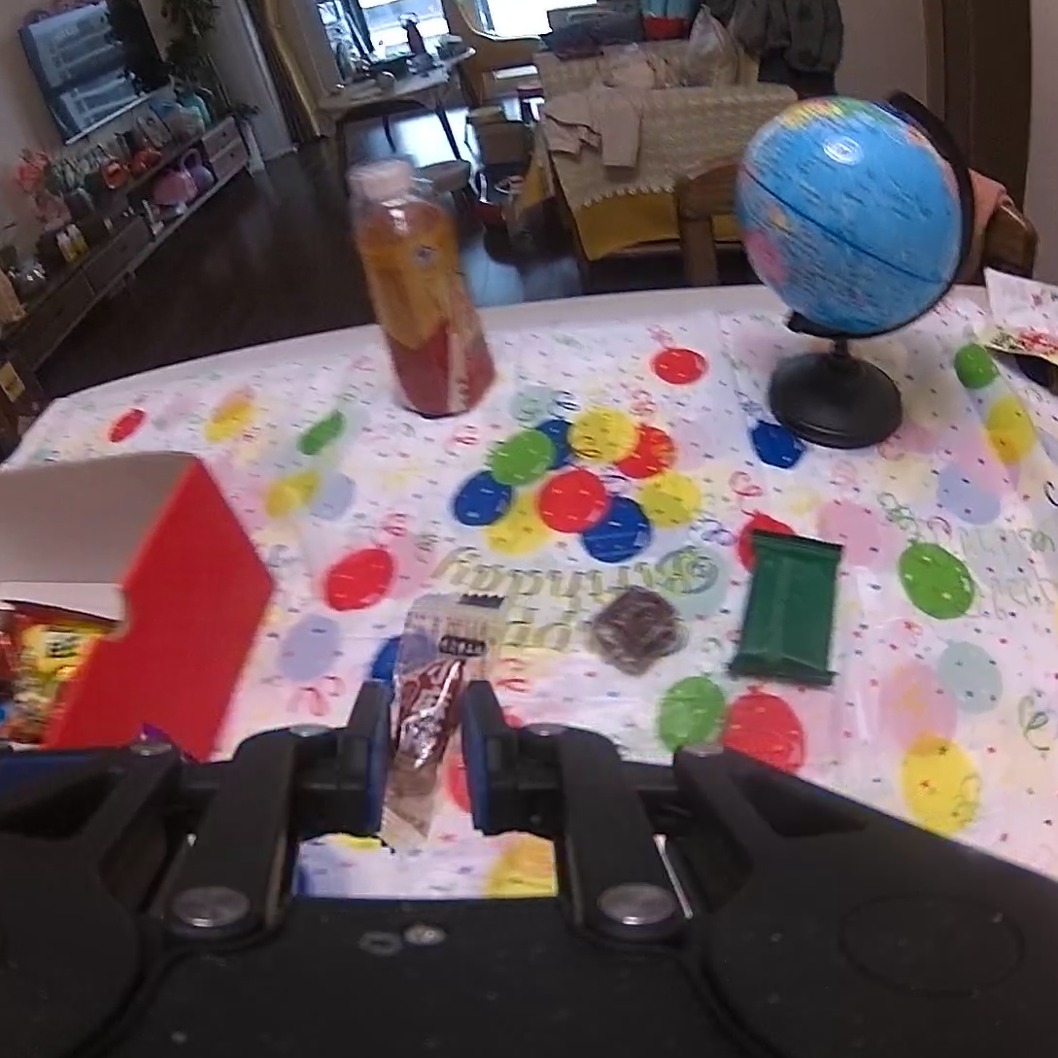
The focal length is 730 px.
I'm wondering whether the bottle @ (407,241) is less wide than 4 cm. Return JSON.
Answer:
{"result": false}
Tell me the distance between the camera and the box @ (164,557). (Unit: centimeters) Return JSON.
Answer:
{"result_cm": 34.6}
